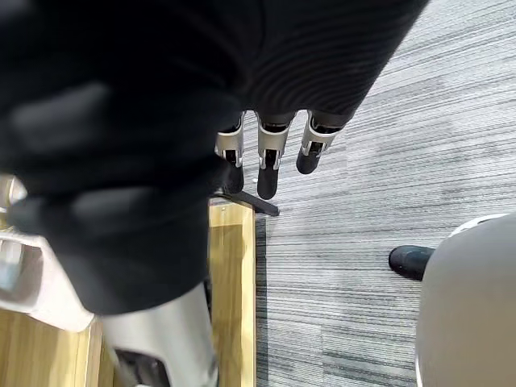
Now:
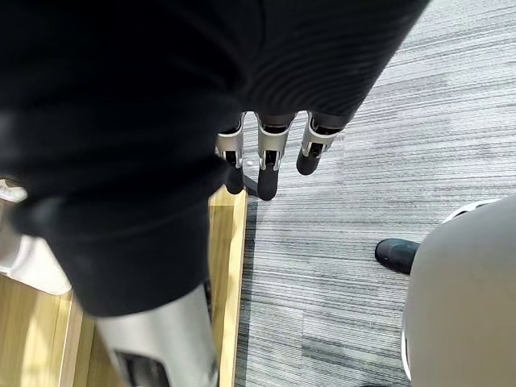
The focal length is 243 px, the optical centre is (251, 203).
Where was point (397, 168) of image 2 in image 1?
[403, 174]
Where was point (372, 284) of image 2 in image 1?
[389, 294]
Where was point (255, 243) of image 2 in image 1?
[266, 259]
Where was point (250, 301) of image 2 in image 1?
[266, 318]
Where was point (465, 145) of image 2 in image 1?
[470, 145]
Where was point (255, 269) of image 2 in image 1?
[268, 286]
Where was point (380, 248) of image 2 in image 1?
[393, 256]
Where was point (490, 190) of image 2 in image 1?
[502, 188]
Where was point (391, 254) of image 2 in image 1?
[405, 262]
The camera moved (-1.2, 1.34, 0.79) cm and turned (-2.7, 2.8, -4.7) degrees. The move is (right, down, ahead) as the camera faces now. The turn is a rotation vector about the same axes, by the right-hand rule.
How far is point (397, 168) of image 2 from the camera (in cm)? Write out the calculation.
Same point in image 1: (403, 174)
Lens distortion: small
Corrected for the turn = (403, 174) rotated by (2.7, -2.8, 4.7) degrees = (390, 175)
Disparity in x = 390 - 397 = -7 px, too small to triangulate
Estimated depth ≈ 52.9 cm
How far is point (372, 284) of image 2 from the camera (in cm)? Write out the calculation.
Same point in image 1: (389, 294)
Lens distortion: small
Corrected for the turn = (389, 294) rotated by (2.7, -2.8, 4.7) degrees = (365, 289)
Disparity in x = 365 - 372 = -7 px, too small to triangulate
Estimated depth ≈ 51.2 cm
